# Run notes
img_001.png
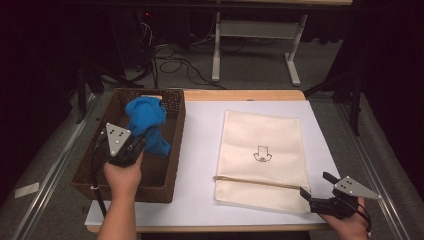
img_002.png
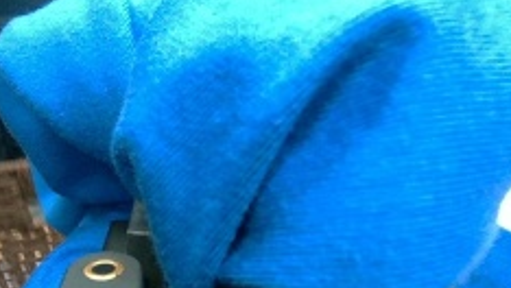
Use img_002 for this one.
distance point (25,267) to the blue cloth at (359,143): 34.4 cm.
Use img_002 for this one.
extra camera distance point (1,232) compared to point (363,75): 25.6 cm.
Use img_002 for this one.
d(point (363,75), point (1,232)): 33.1 cm.
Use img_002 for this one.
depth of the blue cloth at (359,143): 6.2 cm.
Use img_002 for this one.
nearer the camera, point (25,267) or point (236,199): Point (236,199).
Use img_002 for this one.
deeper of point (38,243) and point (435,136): Point (38,243).
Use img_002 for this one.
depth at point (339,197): 6.2 cm.
